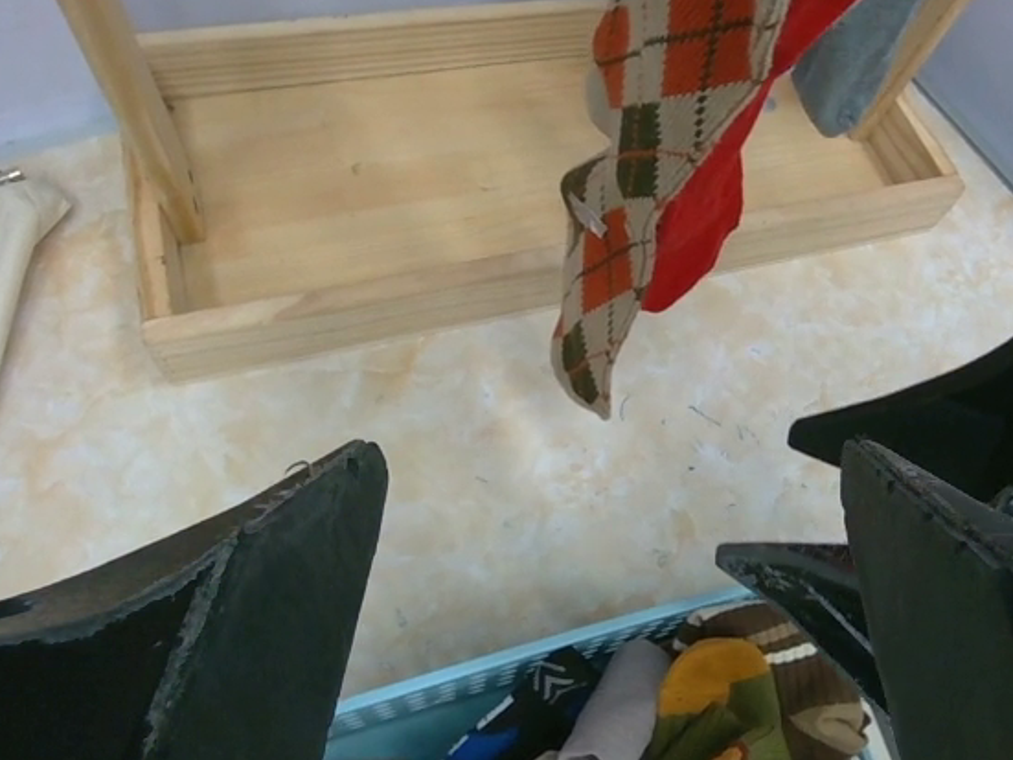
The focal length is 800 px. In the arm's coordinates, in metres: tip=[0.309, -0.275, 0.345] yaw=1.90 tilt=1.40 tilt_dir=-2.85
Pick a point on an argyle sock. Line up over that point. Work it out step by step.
Argyle sock: at (719, 746)
Going straight down, the gripper lands at: (518, 678)
Offset right in the picture ~ 0.091 m
Offset up in the picture ~ -0.029 m
Picture right, in the arm's axes = (cos(yaw), sin(yaw)) = (cos(1.90), sin(1.90)) = (-0.323, 0.946)
Picture up, in the arm's axes = (-sin(yaw), cos(yaw)) = (-0.946, -0.323)
Move = offset right * picture right + offset up * picture up = 0.091 * (-0.323, 0.946) + (-0.029) * (-0.946, -0.323) = (-0.002, 0.095) m
New position = tip + move = (0.309, -0.275) + (-0.002, 0.095) = (0.307, -0.180) m
Length of the move = sqrt((-0.002)**2 + 0.095**2) = 0.095 m
Lined up already (within 0.02 m)? 0.095 >= 0.02, so no
